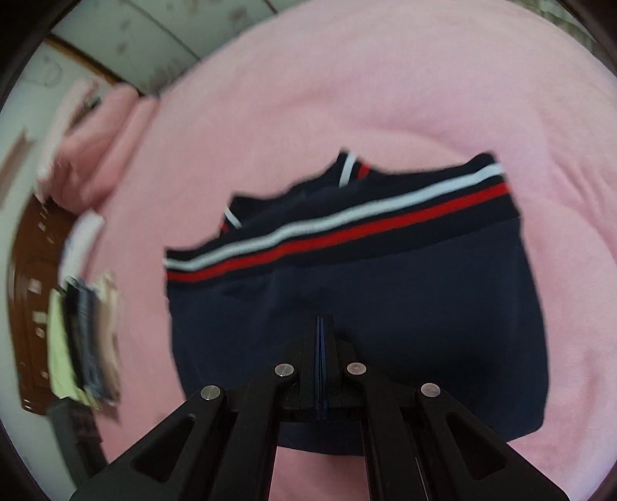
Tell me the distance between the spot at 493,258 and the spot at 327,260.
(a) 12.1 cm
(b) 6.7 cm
(a)
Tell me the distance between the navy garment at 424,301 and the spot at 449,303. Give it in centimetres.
1.7 cm
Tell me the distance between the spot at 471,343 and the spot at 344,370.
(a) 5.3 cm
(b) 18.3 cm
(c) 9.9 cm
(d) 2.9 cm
(c)
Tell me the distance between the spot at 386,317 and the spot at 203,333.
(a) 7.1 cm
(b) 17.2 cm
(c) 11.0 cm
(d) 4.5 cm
(b)
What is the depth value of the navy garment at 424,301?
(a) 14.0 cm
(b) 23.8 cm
(a)
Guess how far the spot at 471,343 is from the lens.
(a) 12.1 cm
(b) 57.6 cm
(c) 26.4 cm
(a)
